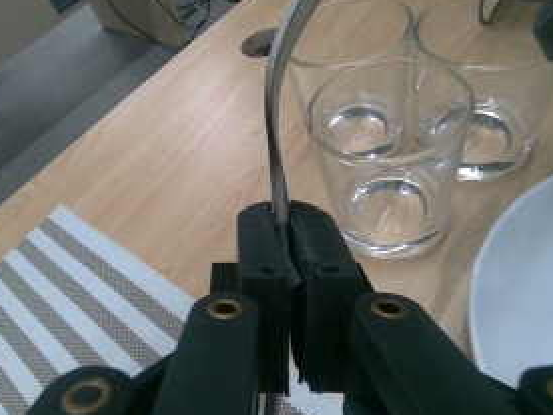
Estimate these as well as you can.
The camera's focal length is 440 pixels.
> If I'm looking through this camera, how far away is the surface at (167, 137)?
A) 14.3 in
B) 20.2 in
A
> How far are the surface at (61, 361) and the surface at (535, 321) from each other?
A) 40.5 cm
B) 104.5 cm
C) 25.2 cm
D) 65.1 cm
C
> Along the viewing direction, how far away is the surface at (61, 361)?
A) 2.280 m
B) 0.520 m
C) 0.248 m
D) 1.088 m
C
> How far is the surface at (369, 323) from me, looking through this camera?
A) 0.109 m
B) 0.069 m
B
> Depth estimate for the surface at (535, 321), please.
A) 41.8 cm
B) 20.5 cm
B
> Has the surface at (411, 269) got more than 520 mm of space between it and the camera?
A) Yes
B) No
B
